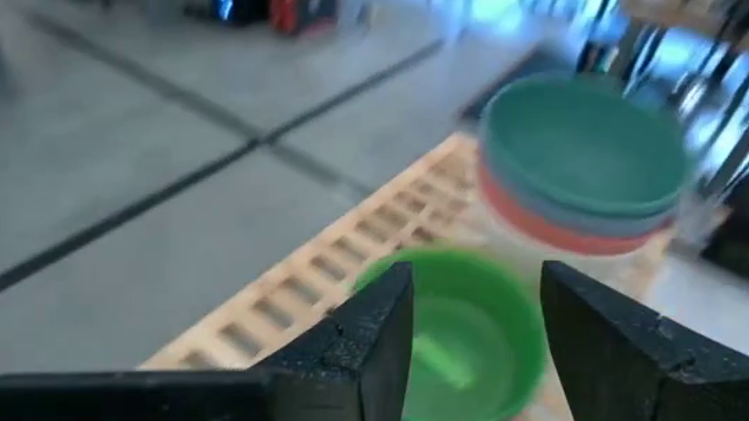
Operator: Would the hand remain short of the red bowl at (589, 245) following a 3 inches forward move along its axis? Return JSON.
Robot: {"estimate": true}
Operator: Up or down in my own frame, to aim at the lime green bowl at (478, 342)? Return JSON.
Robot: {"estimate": "down"}
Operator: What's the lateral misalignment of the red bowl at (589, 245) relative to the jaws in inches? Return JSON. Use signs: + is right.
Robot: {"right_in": 3.6}
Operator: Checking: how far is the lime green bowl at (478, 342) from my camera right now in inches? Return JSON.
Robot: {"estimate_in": 11.1}
